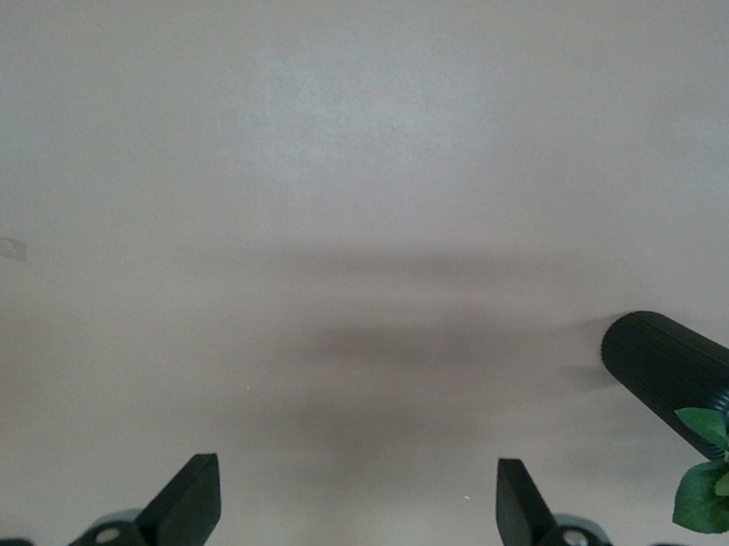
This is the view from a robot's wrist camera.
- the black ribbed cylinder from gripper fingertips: 15.9 inches
